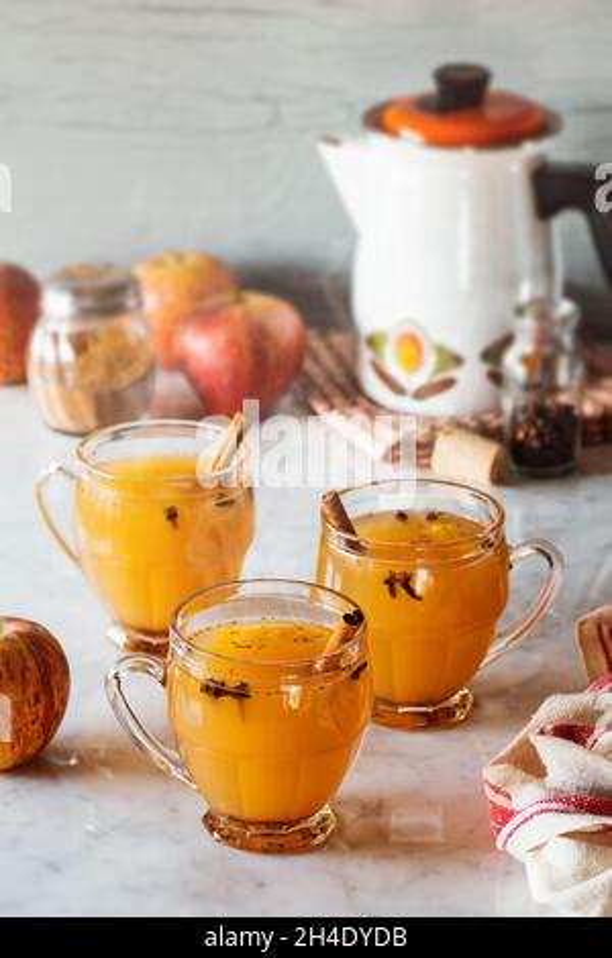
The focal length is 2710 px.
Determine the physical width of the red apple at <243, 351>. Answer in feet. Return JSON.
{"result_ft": 0.2}

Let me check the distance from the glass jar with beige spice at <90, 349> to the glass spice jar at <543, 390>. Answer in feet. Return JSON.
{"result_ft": 0.8}

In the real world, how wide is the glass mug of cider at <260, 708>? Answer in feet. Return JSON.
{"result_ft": 0.4}

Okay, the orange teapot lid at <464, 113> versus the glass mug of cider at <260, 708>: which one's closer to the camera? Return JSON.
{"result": "glass mug of cider"}

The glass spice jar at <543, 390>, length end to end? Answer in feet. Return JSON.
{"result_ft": 0.3}

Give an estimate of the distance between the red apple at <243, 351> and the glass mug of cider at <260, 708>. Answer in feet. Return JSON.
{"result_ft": 1.5}

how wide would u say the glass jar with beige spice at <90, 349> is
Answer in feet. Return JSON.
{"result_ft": 0.2}

